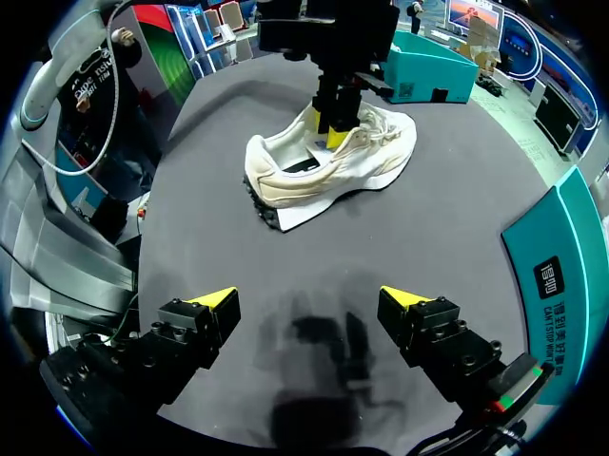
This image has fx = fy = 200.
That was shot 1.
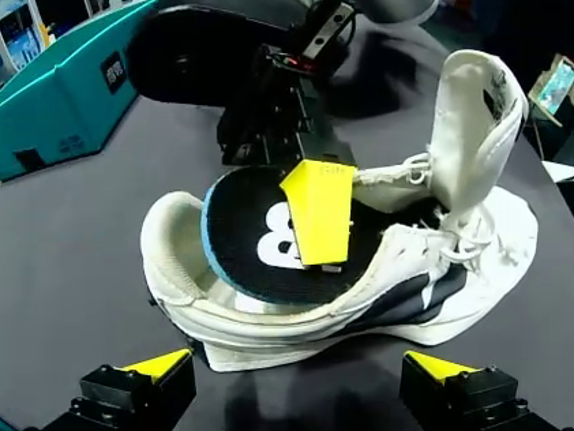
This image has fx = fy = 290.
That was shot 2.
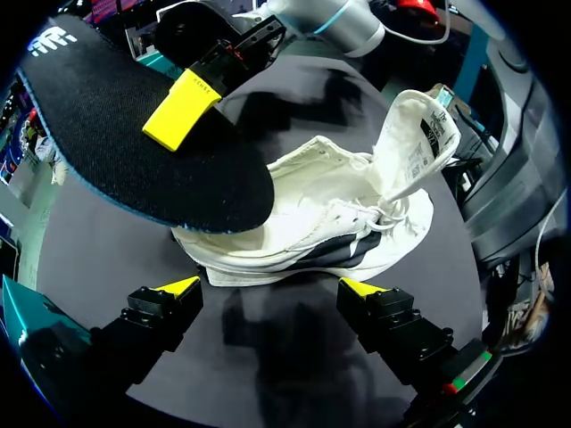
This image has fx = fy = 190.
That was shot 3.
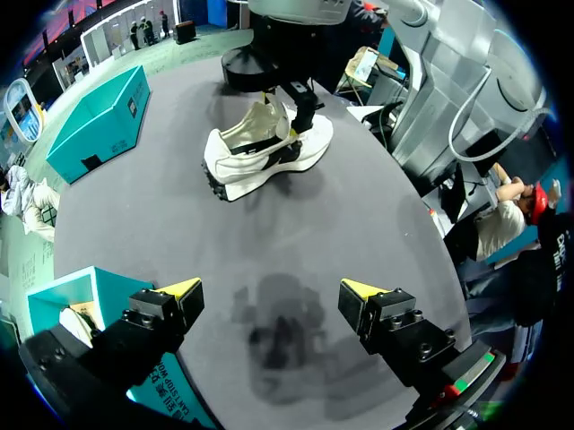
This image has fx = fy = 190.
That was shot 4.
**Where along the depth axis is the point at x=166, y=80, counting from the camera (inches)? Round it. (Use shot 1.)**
102 inches

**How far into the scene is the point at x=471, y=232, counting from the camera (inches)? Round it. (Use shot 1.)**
9 inches

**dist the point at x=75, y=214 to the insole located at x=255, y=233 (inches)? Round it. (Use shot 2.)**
11 inches

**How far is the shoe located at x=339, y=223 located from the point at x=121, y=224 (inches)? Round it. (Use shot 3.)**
12 inches

